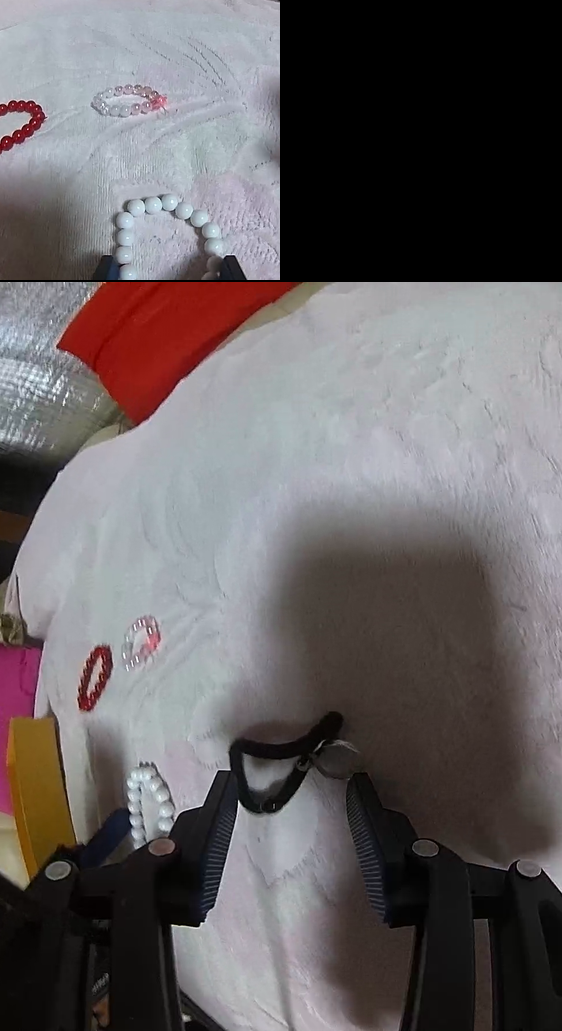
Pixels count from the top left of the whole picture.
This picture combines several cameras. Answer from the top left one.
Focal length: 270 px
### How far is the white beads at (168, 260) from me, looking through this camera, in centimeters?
The camera is 12.4 cm from the white beads at (168, 260).

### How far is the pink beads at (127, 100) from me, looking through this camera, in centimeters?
The camera is 20.2 cm from the pink beads at (127, 100).

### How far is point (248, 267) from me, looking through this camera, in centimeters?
The camera is 11.9 cm from point (248, 267).

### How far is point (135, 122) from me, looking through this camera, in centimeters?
The camera is 18.6 cm from point (135, 122).

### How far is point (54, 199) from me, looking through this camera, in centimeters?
The camera is 14.8 cm from point (54, 199).

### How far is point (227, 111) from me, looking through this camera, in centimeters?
The camera is 19.6 cm from point (227, 111).

